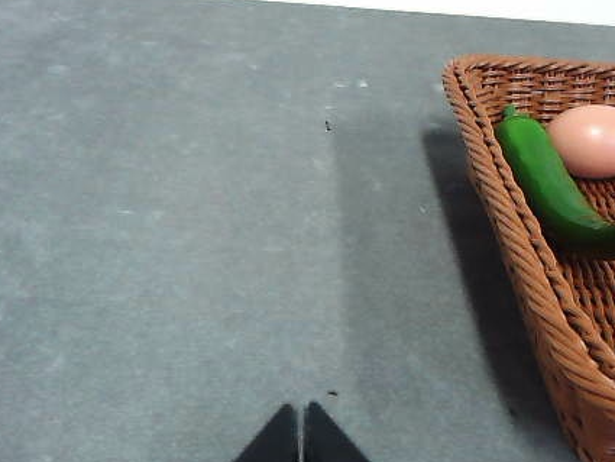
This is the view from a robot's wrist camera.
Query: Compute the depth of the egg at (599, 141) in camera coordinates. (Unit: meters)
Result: The camera is 0.383 m from the egg at (599, 141).
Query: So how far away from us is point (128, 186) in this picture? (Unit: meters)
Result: Point (128, 186) sits about 0.379 m away.
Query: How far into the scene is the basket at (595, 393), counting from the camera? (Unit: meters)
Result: Roughly 0.194 m from the viewpoint.
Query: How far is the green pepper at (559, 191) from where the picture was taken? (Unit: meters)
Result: 0.347 m or so.
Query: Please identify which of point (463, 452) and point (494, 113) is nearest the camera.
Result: Pretty sure it's point (463, 452).
